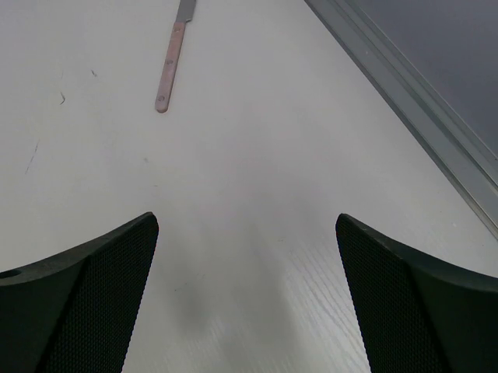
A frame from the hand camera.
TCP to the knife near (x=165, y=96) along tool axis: 18.0 centimetres
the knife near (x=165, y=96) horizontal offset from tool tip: Left: 8.3 centimetres
